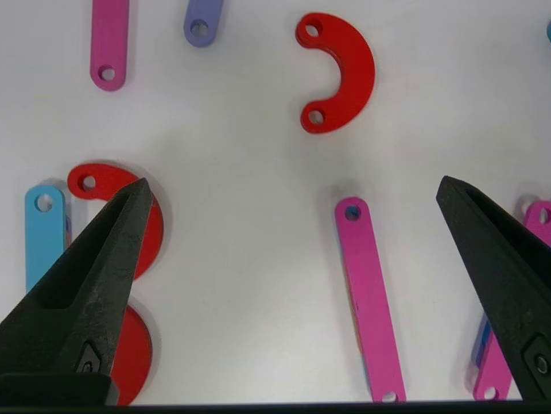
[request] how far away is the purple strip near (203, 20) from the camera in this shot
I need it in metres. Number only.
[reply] 0.205
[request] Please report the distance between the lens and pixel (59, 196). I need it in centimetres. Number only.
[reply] 19.4
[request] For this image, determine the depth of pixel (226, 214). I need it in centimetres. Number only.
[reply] 21.5
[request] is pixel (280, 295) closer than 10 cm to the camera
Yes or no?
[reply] No
